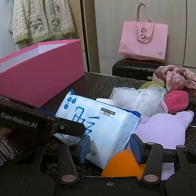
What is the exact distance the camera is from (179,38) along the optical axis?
0.809 metres

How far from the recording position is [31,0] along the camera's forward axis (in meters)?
0.809

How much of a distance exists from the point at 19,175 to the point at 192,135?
0.223 m

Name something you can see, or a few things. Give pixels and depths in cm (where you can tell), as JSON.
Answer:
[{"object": "lilac plush toy", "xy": [163, 129], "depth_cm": 14.4}, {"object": "orange ball", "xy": [123, 164], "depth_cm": 12.2}, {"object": "crumpled floral cloth", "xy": [178, 80], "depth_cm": 20.1}, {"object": "pink fluffy ball", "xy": [177, 100], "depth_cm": 20.2}, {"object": "white mesh sponge", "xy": [138, 99]}, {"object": "open pink box", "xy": [37, 75], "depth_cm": 27.1}]

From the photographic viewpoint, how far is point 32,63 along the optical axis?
9.99 inches

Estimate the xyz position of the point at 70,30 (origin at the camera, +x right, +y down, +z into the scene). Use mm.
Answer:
(-257, -610, 1133)

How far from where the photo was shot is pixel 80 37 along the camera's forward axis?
1.275 m

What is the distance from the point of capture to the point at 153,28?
795 millimetres

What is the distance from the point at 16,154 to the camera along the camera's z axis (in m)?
0.183

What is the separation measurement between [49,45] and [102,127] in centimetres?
37.9

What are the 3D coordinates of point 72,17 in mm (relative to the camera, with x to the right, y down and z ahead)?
(-257, -789, 1177)

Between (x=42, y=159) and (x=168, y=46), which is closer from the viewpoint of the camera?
(x=42, y=159)

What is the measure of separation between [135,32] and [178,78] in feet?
2.587

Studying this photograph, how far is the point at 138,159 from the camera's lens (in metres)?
0.101

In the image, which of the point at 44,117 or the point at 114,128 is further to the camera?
the point at 114,128

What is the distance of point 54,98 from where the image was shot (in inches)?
12.73

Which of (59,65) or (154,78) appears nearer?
(154,78)

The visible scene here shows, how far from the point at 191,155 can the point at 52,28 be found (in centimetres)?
124.7
